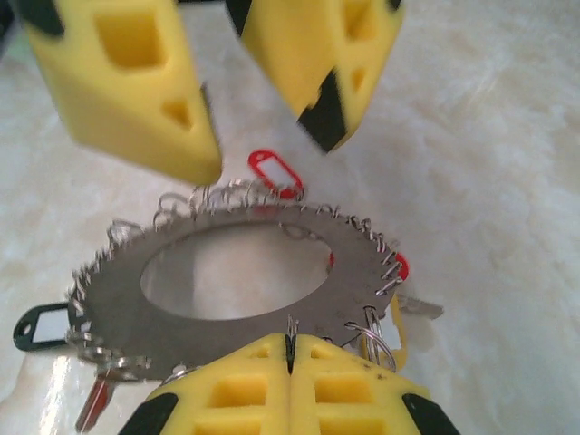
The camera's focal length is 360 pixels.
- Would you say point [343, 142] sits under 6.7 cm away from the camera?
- No.
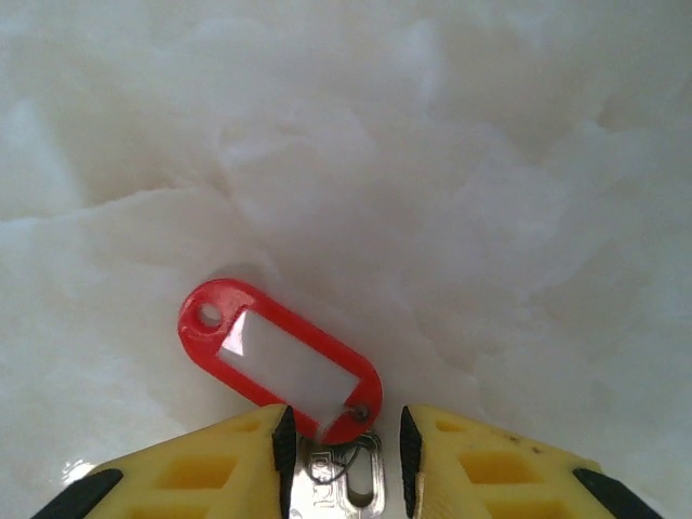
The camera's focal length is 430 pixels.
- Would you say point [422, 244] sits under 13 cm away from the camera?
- Yes.
